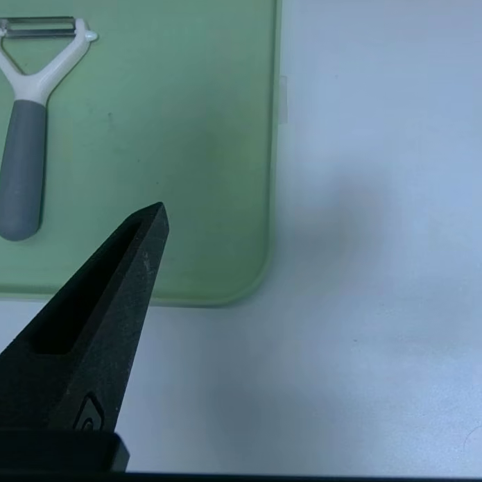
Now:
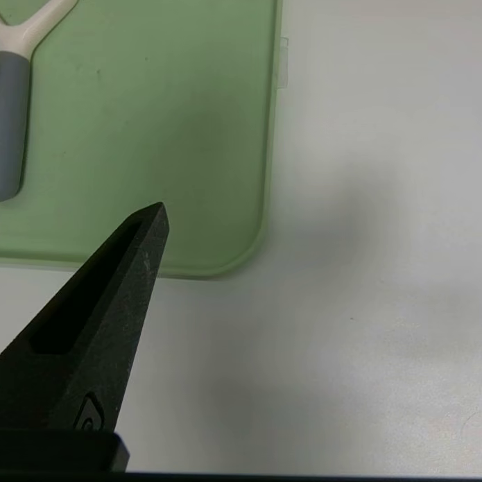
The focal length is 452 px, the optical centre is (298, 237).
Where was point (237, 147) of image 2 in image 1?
[241, 180]
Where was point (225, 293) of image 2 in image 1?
[235, 319]
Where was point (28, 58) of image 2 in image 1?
[44, 105]
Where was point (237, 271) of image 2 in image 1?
[245, 298]
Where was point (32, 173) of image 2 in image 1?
[50, 212]
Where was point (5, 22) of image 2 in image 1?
[21, 72]
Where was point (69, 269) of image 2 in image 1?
hidden
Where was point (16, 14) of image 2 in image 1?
[32, 64]
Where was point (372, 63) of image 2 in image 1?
[366, 96]
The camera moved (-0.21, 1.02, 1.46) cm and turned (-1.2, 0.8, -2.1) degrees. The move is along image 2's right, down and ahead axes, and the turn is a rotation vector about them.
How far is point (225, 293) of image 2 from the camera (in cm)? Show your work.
Same point in image 1: (235, 319)
Lens distortion: small
Corrected for the turn = (235, 319) rotated by (1.2, -0.8, 2.1) degrees = (226, 307)
Parallax in y = 307 - 293 = 14 px
Pixels from centre = 307 - 237 = 70 px
Depth = (focal length × move down - pixels from centre × move ahead) / parallax = (452 × 1.02 - 70 × 1.46) / 14 = (461.04 - 102.2) / 14 = 358.84 / 14 = 25.6 cm
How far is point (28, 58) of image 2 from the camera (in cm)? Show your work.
Same point in image 1: (44, 105)
Lens distortion: small
Corrected for the turn = (44, 105) rotated by (1.2, -0.8, 2.1) degrees = (39, 84)
Parallax in y = 84 - 58 = 26 px
Pixels from centre = 84 - 237 = -153 px
Depth = (focal length × move down - pixels from centre × move ahead) / parallax = (452 × 1.02 - (-153) × 1.46) / 26 = (461.04 - (-223.38)) / 26 = 684.42 / 26 = 26.3 cm
